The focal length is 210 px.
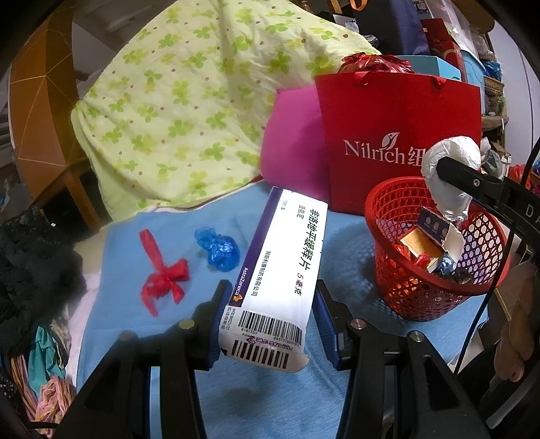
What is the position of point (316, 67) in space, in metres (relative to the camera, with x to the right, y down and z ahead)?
(0.150, -0.514, 0.495)

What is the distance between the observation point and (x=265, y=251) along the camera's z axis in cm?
11.0

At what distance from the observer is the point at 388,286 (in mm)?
247

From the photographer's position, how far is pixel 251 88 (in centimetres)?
71.0

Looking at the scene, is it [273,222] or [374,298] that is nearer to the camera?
[273,222]

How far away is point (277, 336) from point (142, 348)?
5.8 cm

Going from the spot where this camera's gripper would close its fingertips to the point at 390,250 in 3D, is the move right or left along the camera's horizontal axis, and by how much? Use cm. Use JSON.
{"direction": "right", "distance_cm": 13.1}

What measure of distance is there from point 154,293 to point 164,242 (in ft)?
0.821

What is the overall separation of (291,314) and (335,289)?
0.897 ft

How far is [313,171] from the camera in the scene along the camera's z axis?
51.5 cm

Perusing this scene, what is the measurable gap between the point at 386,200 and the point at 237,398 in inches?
15.24

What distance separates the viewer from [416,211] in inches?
12.29

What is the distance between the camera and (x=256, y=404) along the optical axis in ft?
0.676

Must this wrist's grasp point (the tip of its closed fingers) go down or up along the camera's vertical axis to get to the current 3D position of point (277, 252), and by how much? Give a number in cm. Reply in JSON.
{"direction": "up", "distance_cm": 2.2}

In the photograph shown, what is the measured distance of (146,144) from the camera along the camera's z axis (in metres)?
0.842

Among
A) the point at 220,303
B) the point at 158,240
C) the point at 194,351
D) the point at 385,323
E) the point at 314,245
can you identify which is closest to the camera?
the point at 194,351

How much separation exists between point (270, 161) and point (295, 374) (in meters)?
0.573

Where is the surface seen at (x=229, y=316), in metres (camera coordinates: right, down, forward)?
(-0.018, 0.039, 0.085)

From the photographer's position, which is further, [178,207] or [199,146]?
[199,146]

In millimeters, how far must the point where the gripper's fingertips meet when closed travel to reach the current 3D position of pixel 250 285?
37

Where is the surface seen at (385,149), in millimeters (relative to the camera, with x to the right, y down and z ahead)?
(216, -146, 318)

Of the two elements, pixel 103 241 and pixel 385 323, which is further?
pixel 103 241

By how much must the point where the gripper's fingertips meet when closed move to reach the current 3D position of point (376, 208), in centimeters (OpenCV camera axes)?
(16.6, -6.6, 15.6)

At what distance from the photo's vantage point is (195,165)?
0.902m

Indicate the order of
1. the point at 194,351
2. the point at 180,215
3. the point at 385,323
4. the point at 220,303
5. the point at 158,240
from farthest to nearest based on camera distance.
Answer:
1. the point at 180,215
2. the point at 158,240
3. the point at 385,323
4. the point at 220,303
5. the point at 194,351

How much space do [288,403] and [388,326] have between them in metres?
0.181

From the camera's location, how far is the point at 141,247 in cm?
59.3
